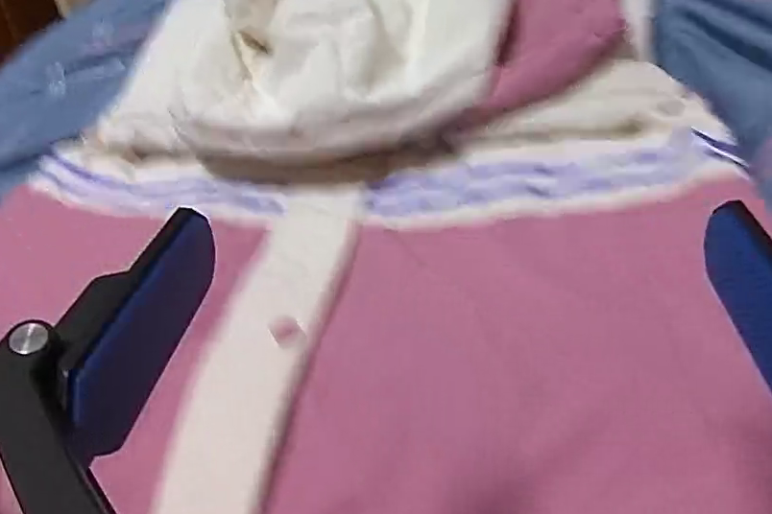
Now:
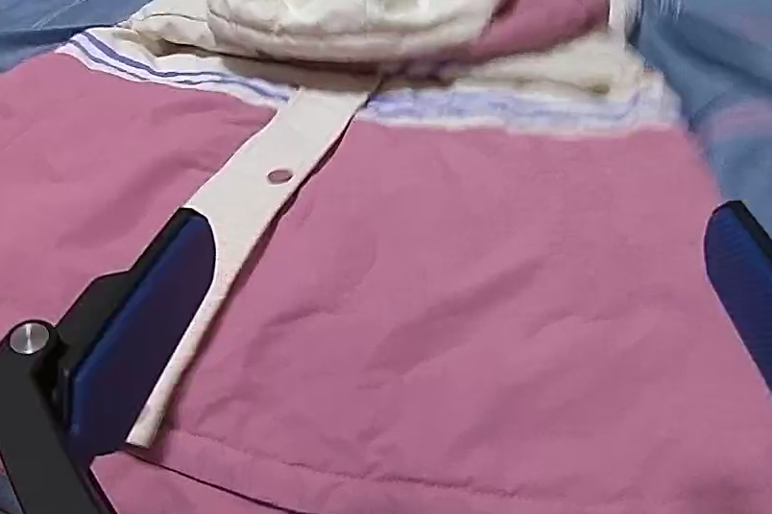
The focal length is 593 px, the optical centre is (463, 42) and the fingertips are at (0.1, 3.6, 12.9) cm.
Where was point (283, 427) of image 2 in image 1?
out of view
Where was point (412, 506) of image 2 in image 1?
out of view
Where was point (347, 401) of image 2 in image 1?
out of view
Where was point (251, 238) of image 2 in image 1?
[270, 427]
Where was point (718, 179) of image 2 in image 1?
out of view
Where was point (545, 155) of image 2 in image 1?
[590, 238]
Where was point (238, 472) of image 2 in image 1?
out of view
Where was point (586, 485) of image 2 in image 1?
out of view
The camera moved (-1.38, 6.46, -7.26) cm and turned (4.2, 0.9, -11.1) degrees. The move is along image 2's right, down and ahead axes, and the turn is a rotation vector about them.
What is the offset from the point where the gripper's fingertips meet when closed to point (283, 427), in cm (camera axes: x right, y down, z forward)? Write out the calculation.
In image 1: out of view, so can't triangulate
Estimated depth ≈ 17.7 cm
Right of the camera ≈ -6.6 cm
Down from the camera ≈ 14.2 cm
Offset = (right, down, depth) - fingertips = (-6.6, 14.2, 17.7) - (0.1, 3.6, 12.9) = (-6.7, 10.6, 4.8) cm
Is that point where the fingertips would close? no
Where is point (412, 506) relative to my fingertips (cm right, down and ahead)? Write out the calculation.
In image 1: out of view, so can't triangulate
Estimated depth ≈ 14.8 cm
Right of the camera ≈ -1.7 cm
Down from the camera ≈ 15.1 cm
Offset = (right, down, depth) - fingertips = (-1.7, 15.1, 14.8) - (0.1, 3.6, 12.9) = (-1.8, 11.5, 1.9) cm
Is that point where the fingertips would close? no
